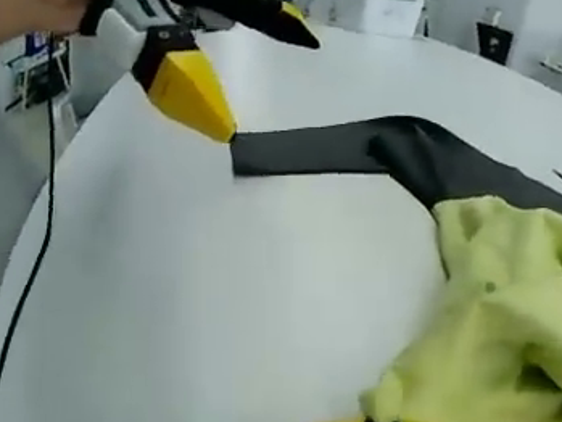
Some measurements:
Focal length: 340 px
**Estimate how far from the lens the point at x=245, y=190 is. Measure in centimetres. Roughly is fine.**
26 cm.

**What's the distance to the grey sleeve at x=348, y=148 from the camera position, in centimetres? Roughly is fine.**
31 cm.

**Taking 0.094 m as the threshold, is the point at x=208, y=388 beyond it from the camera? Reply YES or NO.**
YES.

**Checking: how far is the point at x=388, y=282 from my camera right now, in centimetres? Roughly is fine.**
18 cm.

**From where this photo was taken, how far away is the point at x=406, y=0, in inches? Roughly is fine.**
43 in.

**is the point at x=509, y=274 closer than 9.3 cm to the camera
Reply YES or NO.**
NO.

